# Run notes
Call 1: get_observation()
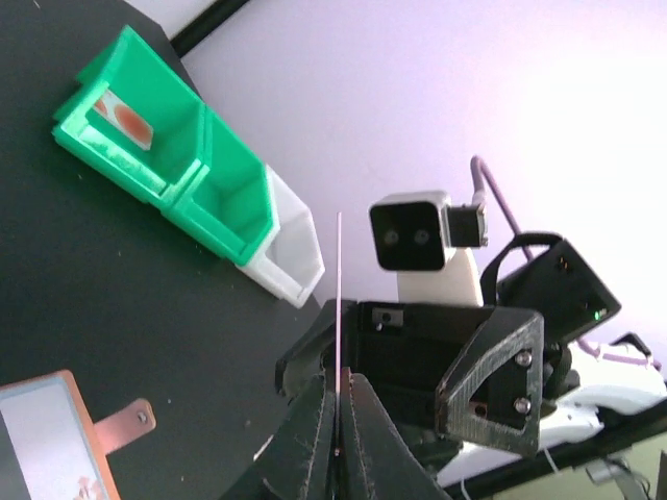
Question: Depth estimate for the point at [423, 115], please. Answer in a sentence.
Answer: Relative to the camera, the point at [423, 115] sits at a depth of 28.4 in.

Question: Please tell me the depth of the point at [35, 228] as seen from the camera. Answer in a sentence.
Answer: Seen from the camera, the point at [35, 228] lies at a depth of 12.3 in.

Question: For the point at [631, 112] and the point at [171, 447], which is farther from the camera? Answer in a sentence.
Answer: Of the point at [631, 112] and the point at [171, 447], the one with the larger depth is the point at [631, 112].

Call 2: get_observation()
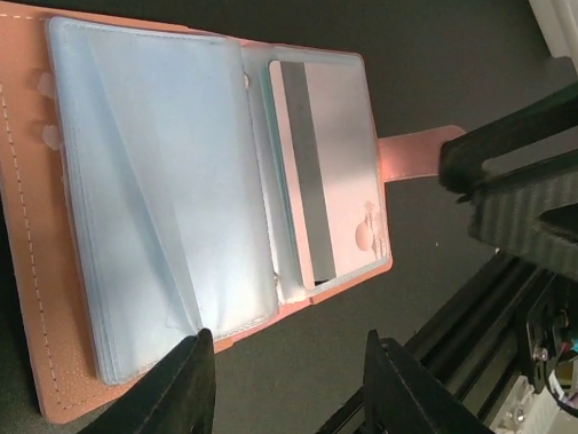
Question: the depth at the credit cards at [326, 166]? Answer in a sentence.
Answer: The distance between the camera and the credit cards at [326, 166] comes out to 7.1 in.

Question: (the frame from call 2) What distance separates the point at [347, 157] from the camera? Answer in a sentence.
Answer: The point at [347, 157] appears at a camera distance of 7.5 in.

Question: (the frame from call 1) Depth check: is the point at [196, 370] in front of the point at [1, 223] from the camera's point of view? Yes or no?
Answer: no

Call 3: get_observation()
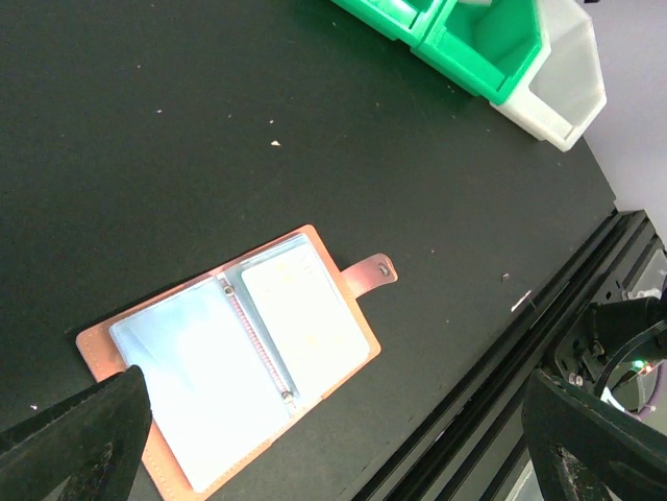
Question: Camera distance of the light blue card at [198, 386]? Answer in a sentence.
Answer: The distance from the camera to the light blue card at [198, 386] is 8.6 in.

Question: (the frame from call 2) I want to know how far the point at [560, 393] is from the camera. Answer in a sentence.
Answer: The estimated depth of the point at [560, 393] from the camera is 16.1 in.

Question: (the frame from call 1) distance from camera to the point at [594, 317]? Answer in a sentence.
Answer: The range from the camera to the point at [594, 317] is 9.9 in.

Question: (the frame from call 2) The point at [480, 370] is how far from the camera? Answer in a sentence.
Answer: Relative to the camera, the point at [480, 370] sits at a depth of 11.9 in.

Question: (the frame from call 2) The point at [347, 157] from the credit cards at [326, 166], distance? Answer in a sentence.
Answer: Between the point at [347, 157] and the credit cards at [326, 166], the distance is 0.5 in.

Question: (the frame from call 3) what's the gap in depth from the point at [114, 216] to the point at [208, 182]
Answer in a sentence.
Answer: Subtracting the depth of the point at [114, 216] from that of the point at [208, 182] gives 1.4 in.

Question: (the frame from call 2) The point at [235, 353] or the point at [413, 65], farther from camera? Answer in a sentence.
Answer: Comparing the point at [235, 353] with the point at [413, 65], the object at greater depth is the point at [413, 65].

